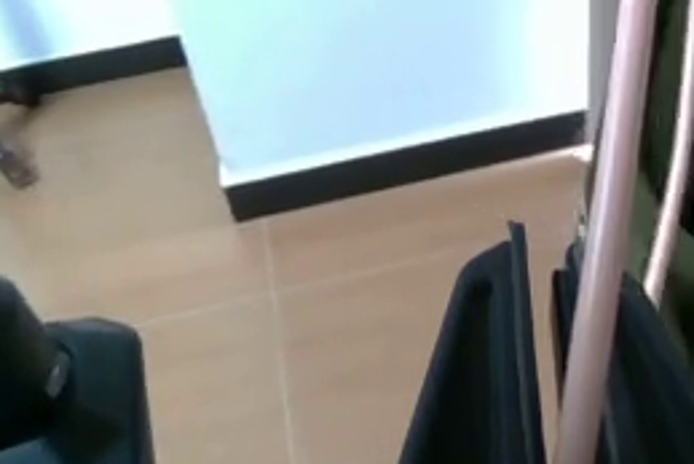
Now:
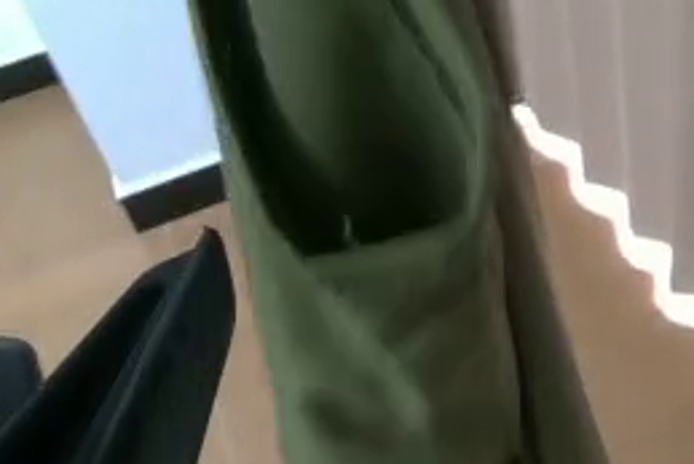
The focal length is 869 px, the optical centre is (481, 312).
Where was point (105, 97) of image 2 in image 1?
[228, 89]
